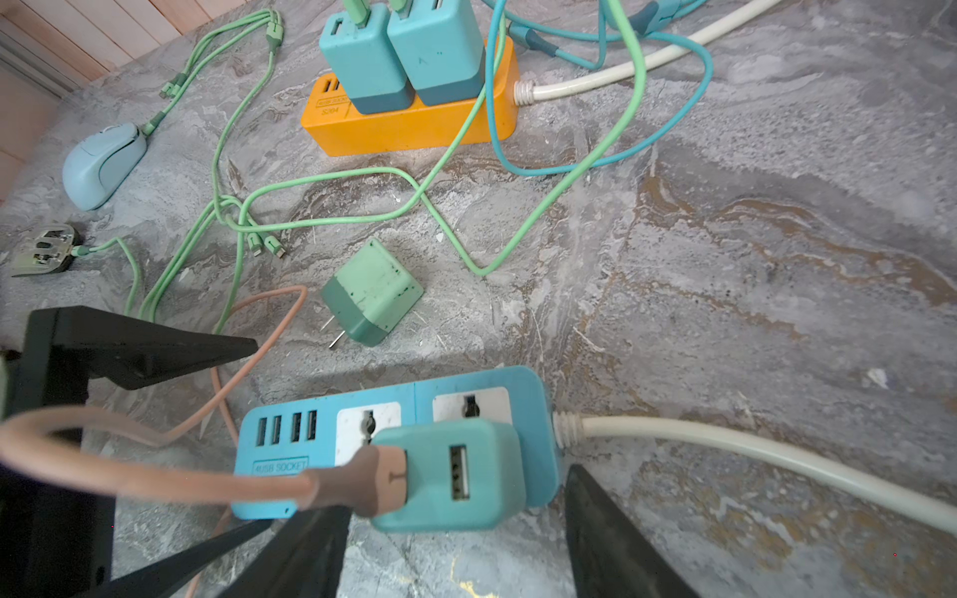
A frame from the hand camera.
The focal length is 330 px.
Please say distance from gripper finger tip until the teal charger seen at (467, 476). 3mm
